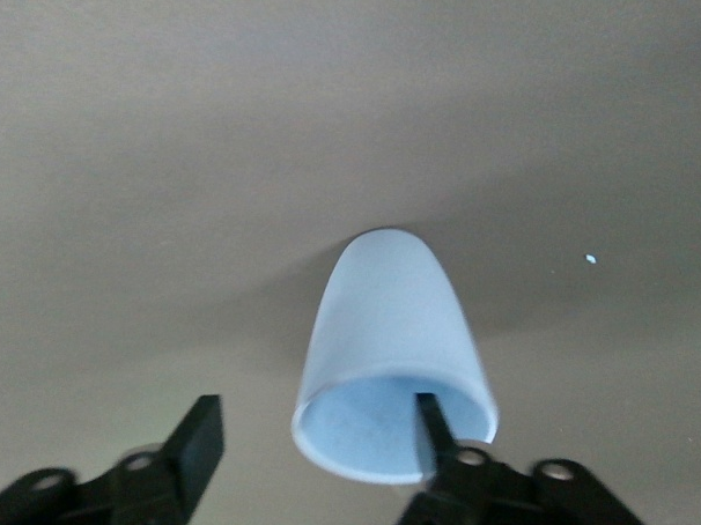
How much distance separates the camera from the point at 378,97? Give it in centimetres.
20.3 centimetres
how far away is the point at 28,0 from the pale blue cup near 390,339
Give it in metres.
0.202 metres
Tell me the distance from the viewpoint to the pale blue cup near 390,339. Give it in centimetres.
17.1 centimetres
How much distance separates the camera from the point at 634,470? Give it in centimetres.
38.0 centimetres
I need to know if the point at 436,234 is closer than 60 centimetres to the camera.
yes
